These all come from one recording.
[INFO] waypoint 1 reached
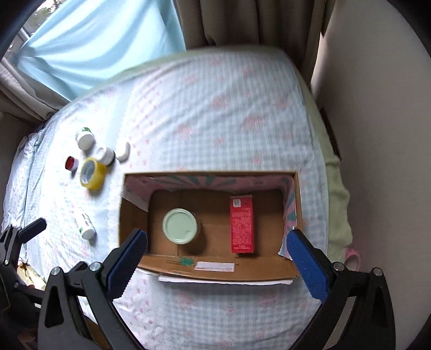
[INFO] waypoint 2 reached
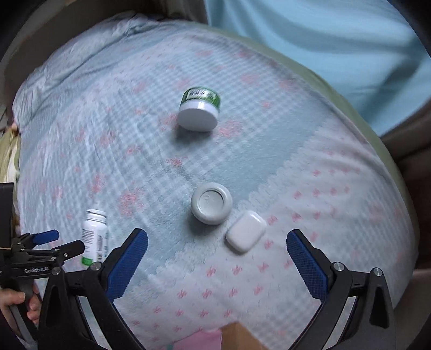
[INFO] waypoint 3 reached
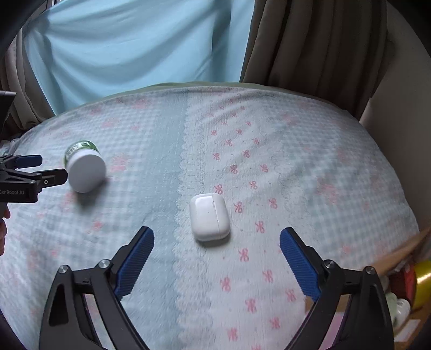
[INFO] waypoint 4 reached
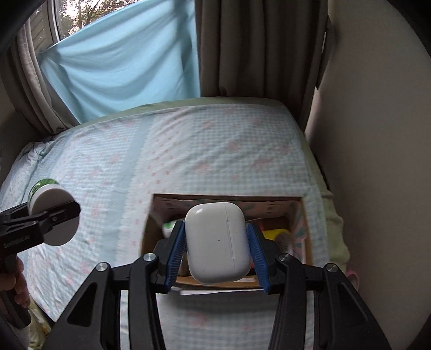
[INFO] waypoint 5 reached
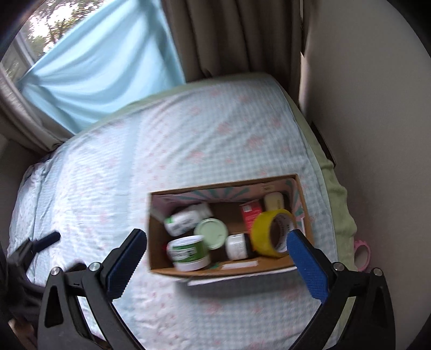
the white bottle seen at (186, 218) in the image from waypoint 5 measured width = 48 mm.
